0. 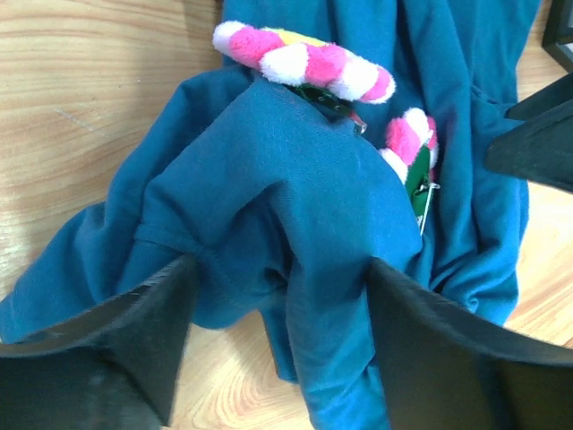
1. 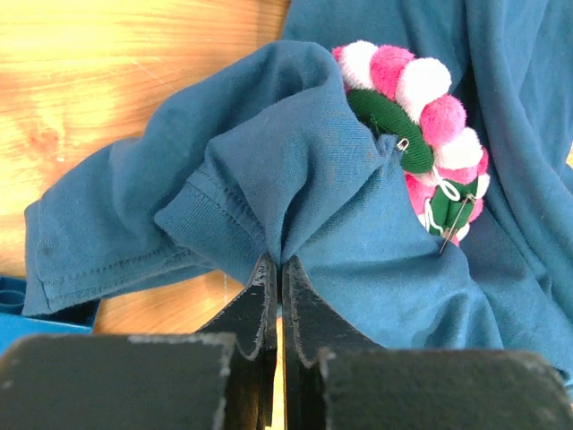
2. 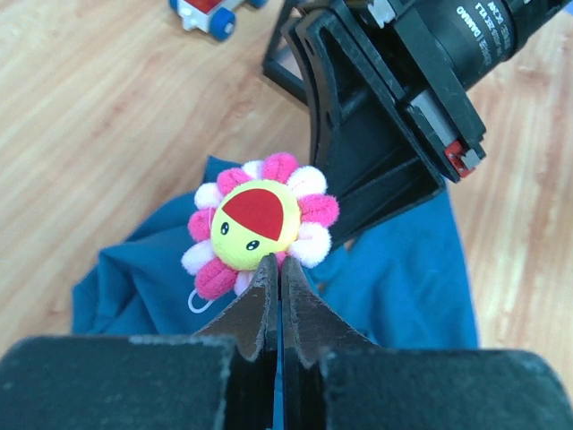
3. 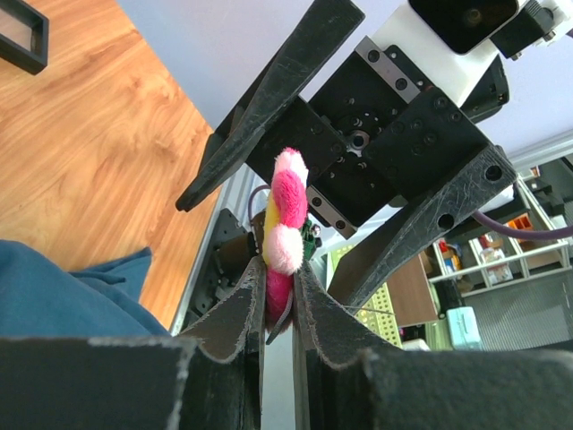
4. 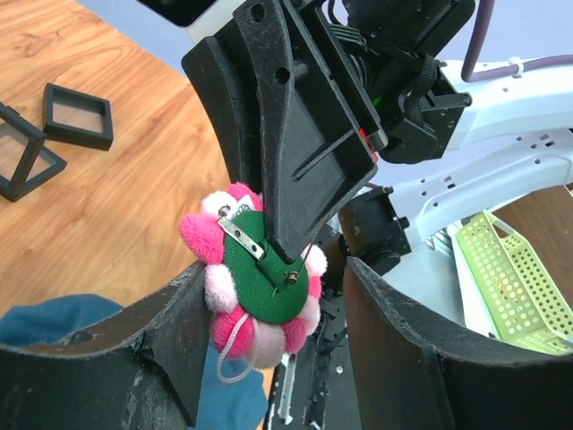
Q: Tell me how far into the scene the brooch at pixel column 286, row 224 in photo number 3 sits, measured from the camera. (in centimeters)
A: 12.2 cm from the camera.
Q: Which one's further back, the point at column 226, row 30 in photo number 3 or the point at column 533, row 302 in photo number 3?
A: It would be the point at column 533, row 302 in photo number 3.
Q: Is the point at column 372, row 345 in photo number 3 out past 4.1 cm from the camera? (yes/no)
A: Yes
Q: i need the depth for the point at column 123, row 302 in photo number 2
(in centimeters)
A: Looks like 24.3 cm.
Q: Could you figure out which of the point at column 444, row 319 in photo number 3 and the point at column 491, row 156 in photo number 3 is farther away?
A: It's the point at column 444, row 319 in photo number 3.
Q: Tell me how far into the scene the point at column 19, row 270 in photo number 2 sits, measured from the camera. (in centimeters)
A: Around 25.7 cm.
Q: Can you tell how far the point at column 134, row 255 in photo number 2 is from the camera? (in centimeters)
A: 22.5 cm from the camera.
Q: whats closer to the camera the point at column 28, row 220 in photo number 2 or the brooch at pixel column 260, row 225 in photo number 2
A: That would be the brooch at pixel column 260, row 225 in photo number 2.
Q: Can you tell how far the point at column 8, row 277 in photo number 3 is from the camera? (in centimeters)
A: The point at column 8, row 277 in photo number 3 sits about 21.2 cm away.
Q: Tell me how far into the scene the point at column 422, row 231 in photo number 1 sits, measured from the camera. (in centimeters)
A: Depth: 15.8 cm.
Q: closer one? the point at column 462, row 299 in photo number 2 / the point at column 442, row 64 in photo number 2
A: Should be the point at column 442, row 64 in photo number 2.
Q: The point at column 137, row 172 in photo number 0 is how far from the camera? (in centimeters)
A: Estimated at 13.1 cm.
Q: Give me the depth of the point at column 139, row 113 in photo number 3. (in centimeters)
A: I'd say 52.7 cm.
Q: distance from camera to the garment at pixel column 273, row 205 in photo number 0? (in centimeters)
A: The depth is 11.8 cm.
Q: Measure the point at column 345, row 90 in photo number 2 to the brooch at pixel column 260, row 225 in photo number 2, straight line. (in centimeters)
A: It's about 6.8 cm.
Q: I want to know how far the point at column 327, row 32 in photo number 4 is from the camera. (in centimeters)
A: 18.9 cm or so.
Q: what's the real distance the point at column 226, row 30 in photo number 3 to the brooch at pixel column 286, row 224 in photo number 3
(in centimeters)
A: Roughly 61.9 cm.
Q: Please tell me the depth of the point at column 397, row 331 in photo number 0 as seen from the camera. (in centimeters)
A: It's about 10.6 cm away.
